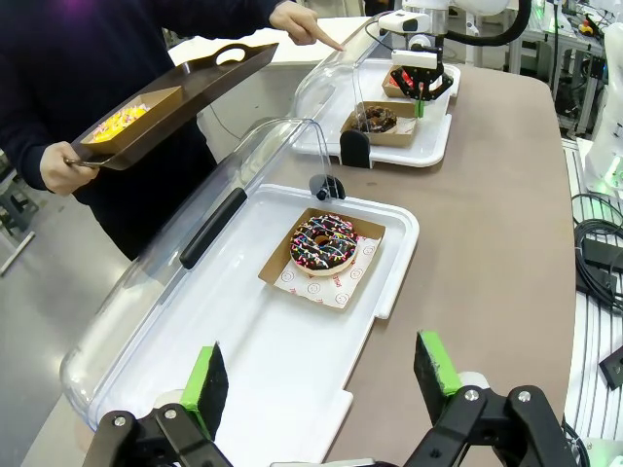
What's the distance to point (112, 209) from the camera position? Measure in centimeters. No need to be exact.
67 cm
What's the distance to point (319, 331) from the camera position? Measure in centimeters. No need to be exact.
43 cm
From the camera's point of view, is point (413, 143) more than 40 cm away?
yes
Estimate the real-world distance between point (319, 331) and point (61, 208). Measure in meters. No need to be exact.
2.91 m
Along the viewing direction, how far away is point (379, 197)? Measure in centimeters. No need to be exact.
57 cm
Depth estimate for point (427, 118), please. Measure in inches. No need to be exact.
27 in
